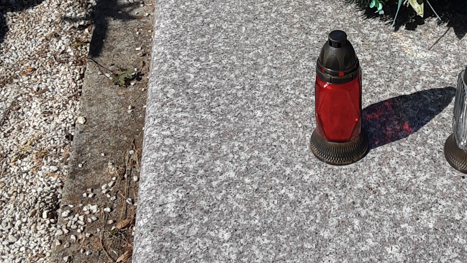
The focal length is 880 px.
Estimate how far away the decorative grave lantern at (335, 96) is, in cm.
129.3
